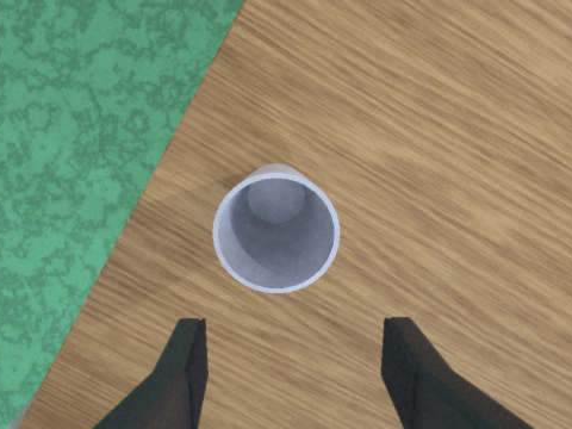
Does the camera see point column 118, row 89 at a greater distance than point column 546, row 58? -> yes
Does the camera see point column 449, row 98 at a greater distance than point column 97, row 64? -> no
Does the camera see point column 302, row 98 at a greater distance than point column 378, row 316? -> no
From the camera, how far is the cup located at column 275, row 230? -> about 32.8 cm
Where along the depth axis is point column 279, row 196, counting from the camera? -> about 33.5 cm
